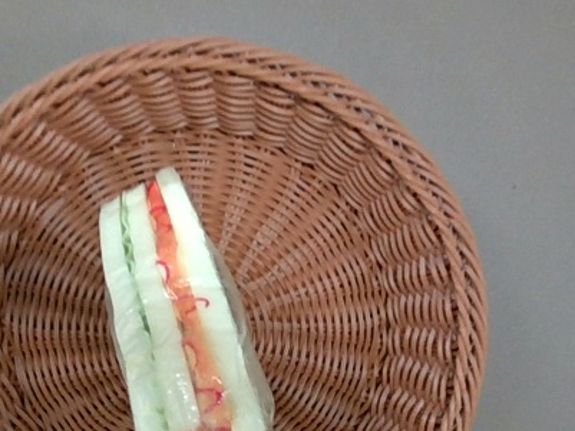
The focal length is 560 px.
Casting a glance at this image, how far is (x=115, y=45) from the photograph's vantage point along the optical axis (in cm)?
31.0

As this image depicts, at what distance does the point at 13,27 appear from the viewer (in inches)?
11.91

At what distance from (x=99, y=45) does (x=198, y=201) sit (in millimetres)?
103

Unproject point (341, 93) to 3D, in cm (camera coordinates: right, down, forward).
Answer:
(2.5, -5.6, 27.1)

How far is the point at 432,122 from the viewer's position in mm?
335

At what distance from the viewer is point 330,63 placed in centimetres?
32.7

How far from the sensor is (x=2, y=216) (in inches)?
10.86

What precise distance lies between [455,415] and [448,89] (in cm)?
18.1

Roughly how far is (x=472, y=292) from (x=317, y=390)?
0.330ft

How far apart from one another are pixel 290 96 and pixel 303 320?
0.120m

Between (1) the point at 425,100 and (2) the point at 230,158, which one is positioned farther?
(1) the point at 425,100

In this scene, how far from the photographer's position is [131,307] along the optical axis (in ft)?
0.751

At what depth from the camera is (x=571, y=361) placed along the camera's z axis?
0.350 m

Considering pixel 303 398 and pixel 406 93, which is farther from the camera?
pixel 406 93

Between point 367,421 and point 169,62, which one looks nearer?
point 169,62

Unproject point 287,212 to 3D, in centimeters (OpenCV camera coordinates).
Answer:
(-0.1, -0.1, 31.1)

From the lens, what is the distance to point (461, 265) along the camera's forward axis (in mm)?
277

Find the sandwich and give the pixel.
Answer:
[181,337]
